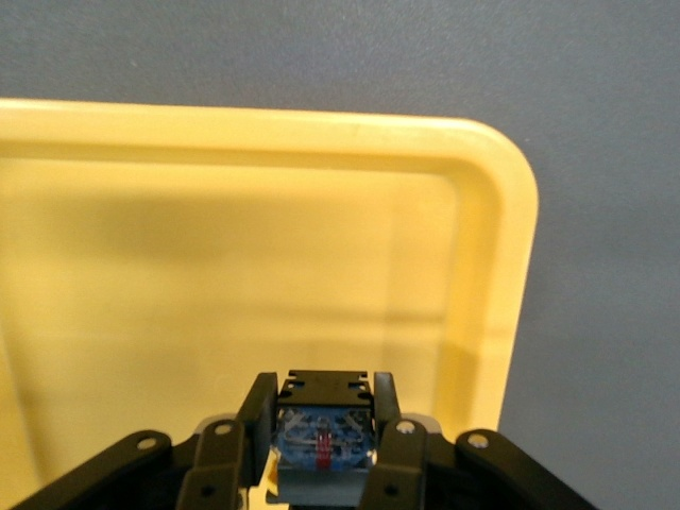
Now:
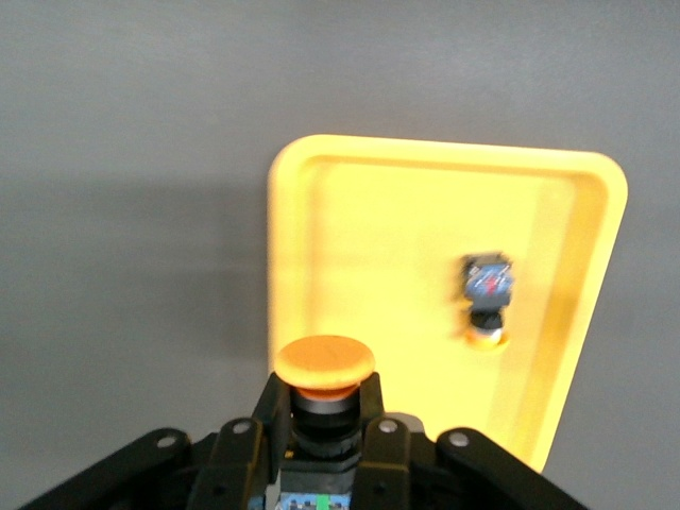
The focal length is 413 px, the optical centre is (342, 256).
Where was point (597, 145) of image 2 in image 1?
[484, 114]
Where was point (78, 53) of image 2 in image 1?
out of view
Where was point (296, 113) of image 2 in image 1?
out of view
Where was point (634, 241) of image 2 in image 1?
[567, 276]
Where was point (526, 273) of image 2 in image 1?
[394, 337]
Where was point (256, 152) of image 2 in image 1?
out of view
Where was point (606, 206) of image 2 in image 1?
[501, 220]
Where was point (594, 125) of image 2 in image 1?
[474, 80]
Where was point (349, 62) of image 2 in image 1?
out of view
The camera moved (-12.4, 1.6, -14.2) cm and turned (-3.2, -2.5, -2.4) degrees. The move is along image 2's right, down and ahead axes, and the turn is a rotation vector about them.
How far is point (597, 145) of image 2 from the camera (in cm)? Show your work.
Match in image 1: (484, 114)
Lens distortion: small
Corrected for the turn = (484, 114) rotated by (3.2, 2.5, 2.4) degrees = (514, 92)
Disparity in x = 514 - 597 = -83 px
Pixels from centre = 514 - 342 = 172 px
Depth = (focal length × move right - pixels from centre × move ahead) / disparity = (413 × (-12.4) - 172 × (-14.2)) / (-83) = (-5121.2 - (-2442.4)) / (-83) = -2678.8 / (-83) = 32.3 cm
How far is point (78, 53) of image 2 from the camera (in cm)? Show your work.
Match in image 1: out of view, so can't triangulate
Estimated depth ≈ 30.1 cm
